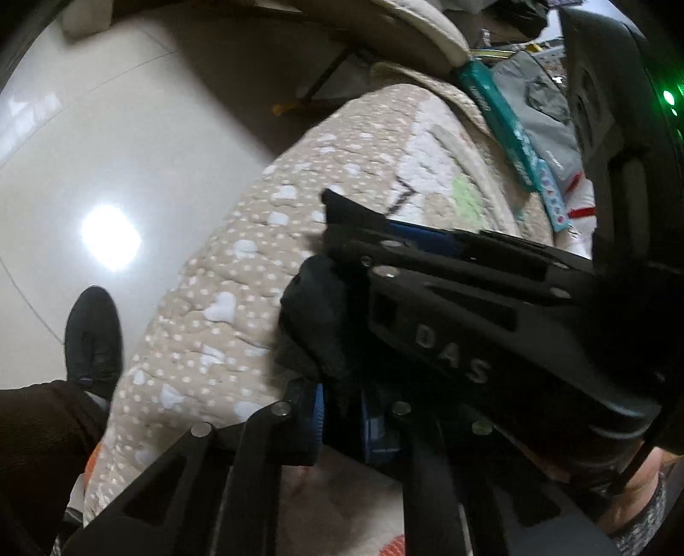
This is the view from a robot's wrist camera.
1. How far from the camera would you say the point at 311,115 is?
Around 599 millimetres.
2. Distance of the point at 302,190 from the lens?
I'd say 173 millimetres.
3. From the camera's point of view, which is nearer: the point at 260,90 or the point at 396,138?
It looks like the point at 396,138 is nearer.
